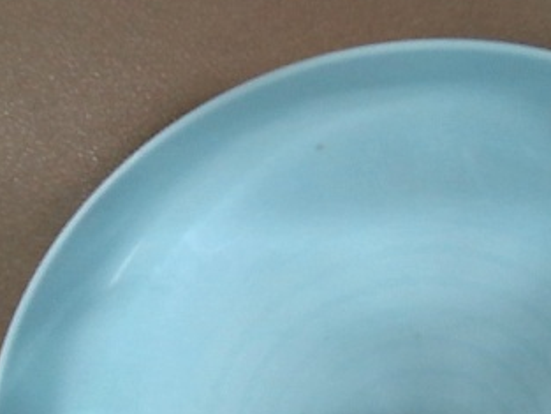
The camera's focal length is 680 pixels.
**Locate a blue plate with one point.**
(509, 273)

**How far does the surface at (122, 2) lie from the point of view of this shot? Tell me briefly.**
0.149 meters, roughly.

